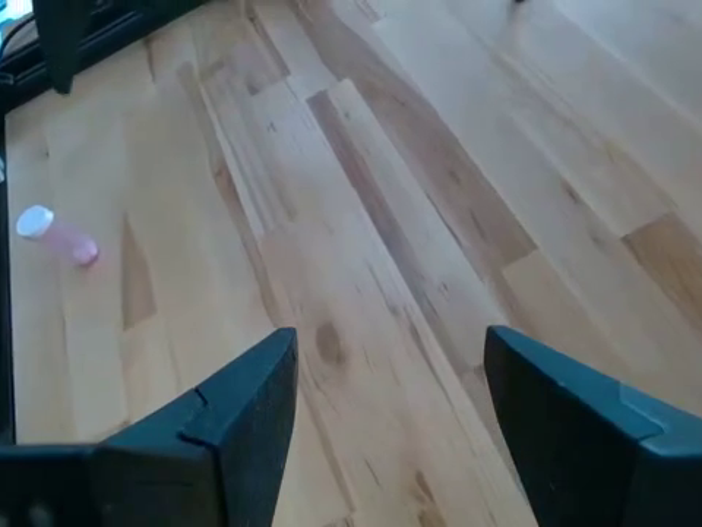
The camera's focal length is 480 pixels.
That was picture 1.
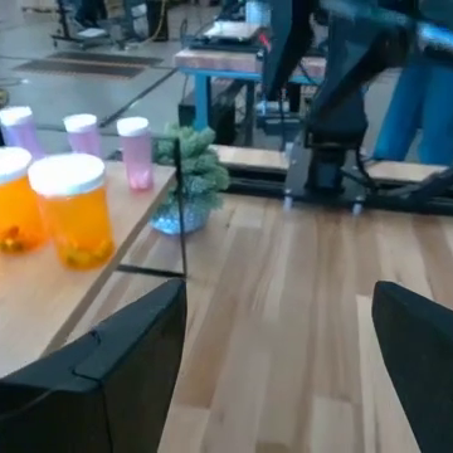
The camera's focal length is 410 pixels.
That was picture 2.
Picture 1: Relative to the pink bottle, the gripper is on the right.
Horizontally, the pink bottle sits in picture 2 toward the left.
